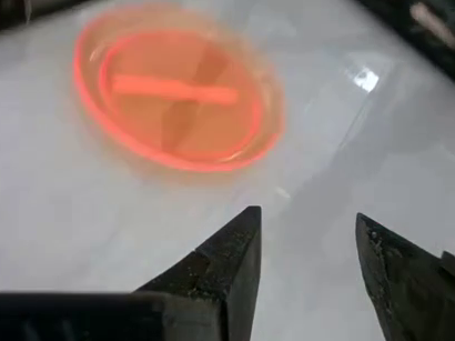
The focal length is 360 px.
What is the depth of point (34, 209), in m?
0.192
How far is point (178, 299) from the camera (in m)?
0.041
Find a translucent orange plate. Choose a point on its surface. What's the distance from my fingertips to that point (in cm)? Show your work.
Where the fingertips would meet: pixel (303, 218), depth ≈ 10.9 cm
Translucent orange plate: pixel (182, 93), depth ≈ 27.3 cm
Ahead = object depth - fingertip depth = 27.3 - 10.9 = 16.4 cm
Right of the fingertips ≈ -7.6 cm
Down from the fingertips ≈ -6.7 cm
Total distance = √(ahead² + right² + down²) = √(16.4² + (-7.6)² + (-6.7)²) = 19.3 cm
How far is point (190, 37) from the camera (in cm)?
30.8
